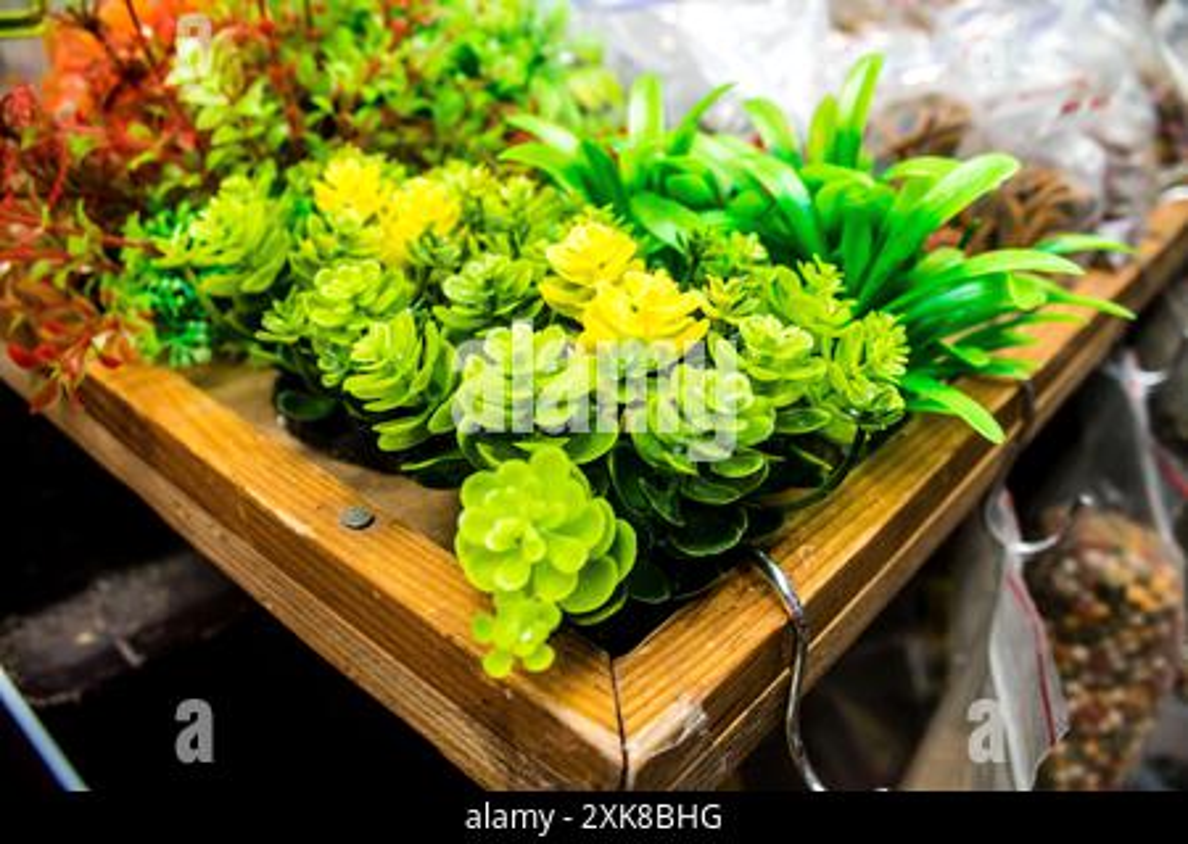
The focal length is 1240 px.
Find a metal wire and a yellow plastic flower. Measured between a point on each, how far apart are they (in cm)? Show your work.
Metal wire: at (795, 665), depth ≈ 34.0 cm
Yellow plastic flower: at (642, 312), depth ≈ 30.8 cm
Gap across the image ≈ 10.3 cm
Depth gap = 34.0 - 30.8 = 3.2 cm
Distance = √(gap across the image² + depth gap²) = √(10.3² + 3.2²) = 10.8 cm
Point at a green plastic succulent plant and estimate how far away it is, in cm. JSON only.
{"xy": [827, 225], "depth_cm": 39.2}
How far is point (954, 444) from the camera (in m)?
0.407
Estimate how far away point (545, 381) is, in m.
0.303
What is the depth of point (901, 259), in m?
0.385
